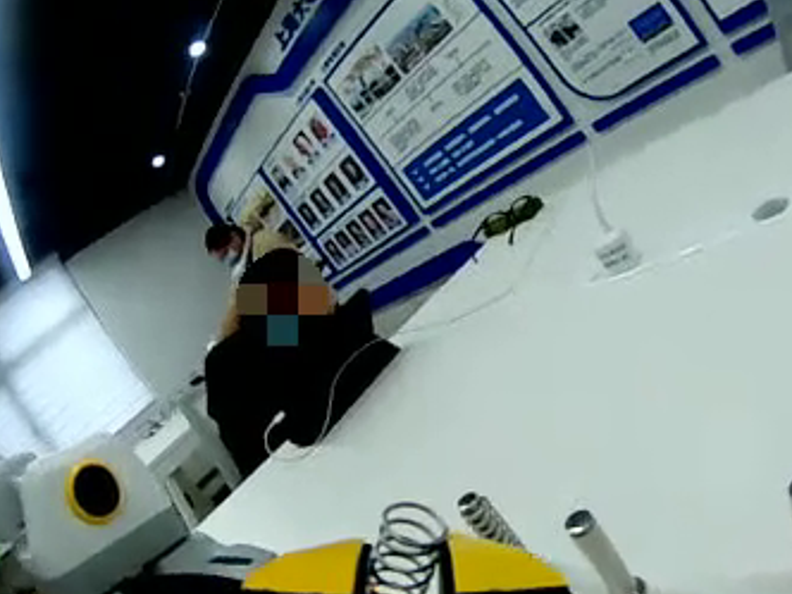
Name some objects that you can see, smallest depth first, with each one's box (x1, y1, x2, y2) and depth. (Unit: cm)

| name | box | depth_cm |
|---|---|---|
| white power adapter | [594, 229, 642, 277] | 48.0 |
| black glasses | [472, 196, 544, 246] | 107.3 |
| blue white wall poster | [265, 100, 408, 270] | 352.6 |

